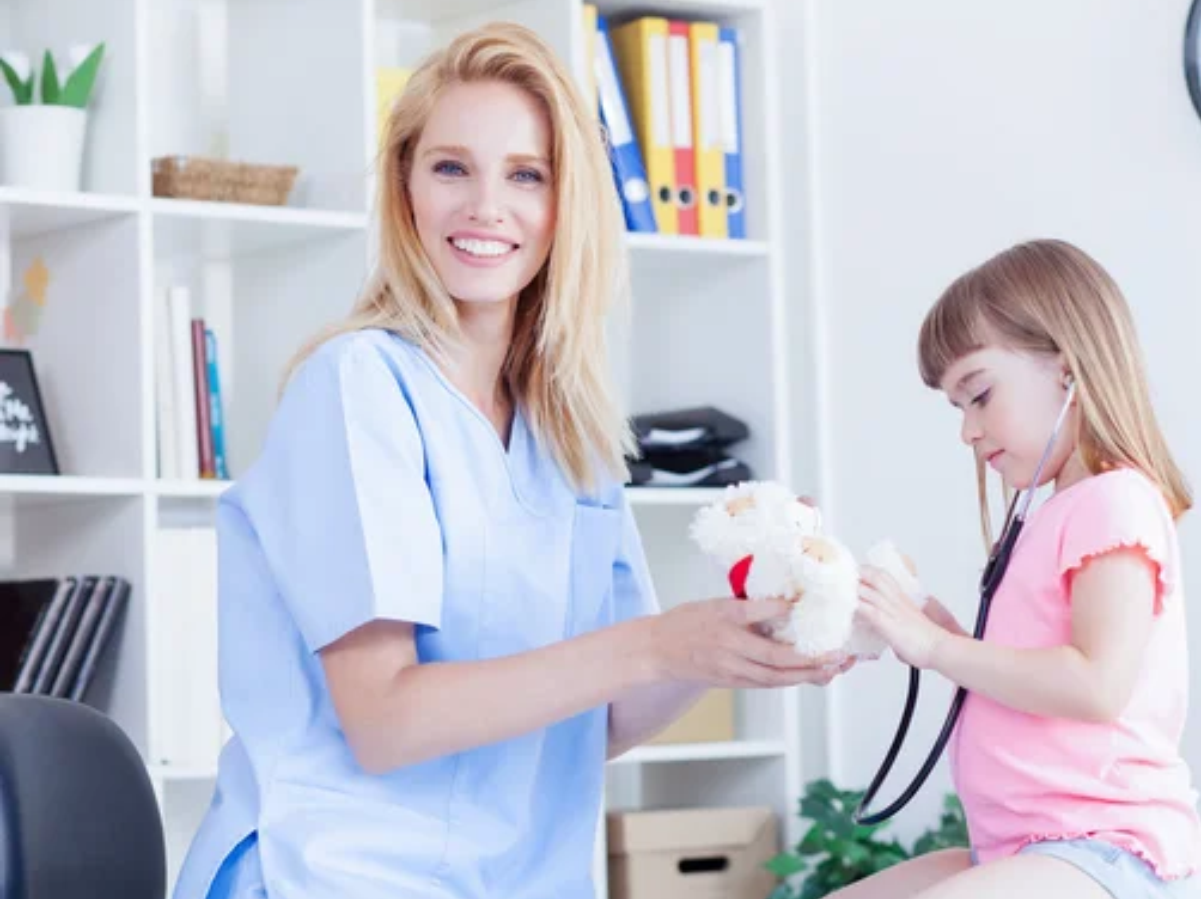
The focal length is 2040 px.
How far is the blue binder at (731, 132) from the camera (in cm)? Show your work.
Endpoints: (728, 27), (736, 240)
Real size: about 36.8 cm
Size in the image = sqrt((736 - 728)^2 + (240 - 27)^2) = 213 px
Depth = focal length * real size / size in the image = 2040 * 36.8 / 213 = 352.5 cm
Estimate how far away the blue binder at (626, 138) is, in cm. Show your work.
Endpoints: (596, 20), (646, 232)
Real size: about 36.3 cm
Size in the image = sqrt((646 - 596)^2 + (232 - 20)^2) = 218 px
Depth = focal length * real size / size in the image = 2040 * 36.3 / 218 = 339.7 cm
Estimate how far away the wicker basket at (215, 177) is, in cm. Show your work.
Endpoints: (151, 175), (294, 186)
Real size: about 21.7 cm
Size in the image = sqrt((294 - 151)^2 + (186 - 175)^2) = 143 px
Depth = focal length * real size / size in the image = 2040 * 21.7 / 143 = 309.6 cm
